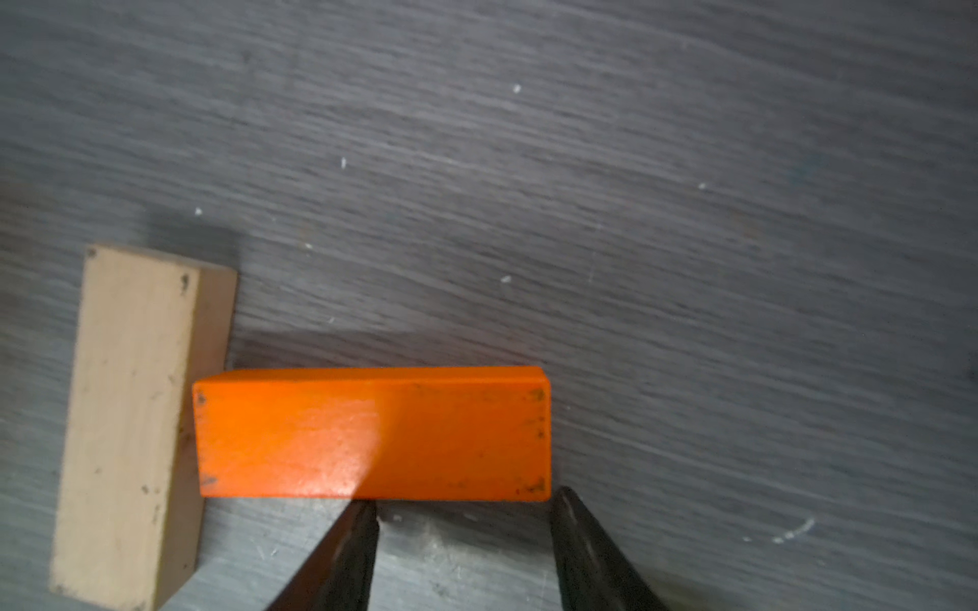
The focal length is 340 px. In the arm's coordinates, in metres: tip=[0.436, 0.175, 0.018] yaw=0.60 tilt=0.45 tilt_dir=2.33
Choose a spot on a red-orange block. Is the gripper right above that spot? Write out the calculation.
Red-orange block: at (426, 434)
Where the gripper would land: (475, 496)
Gap right in the picture ≈ -0.011 m
Gap up in the picture ≈ 0.023 m
Picture right, in the arm's axes = (cos(yaw), sin(yaw)) = (cos(0.60), sin(0.60)) = (0.825, 0.565)
Picture up, in the arm's axes = (-sin(yaw), cos(yaw)) = (-0.565, 0.825)
Move = gap right × picture right + gap up × picture up = -0.011 × (0.825, 0.565) + 0.023 × (-0.565, 0.825) = (-0.022, 0.013) m
Goal = tip + move = (0.436, 0.175) + (-0.022, 0.013) = (0.414, 0.188) m
Distance to move = √((-0.022)² + 0.013²) = 0.026 m
Lined up (within 0.02 m)? 0.026 ≥ 0.02, so no
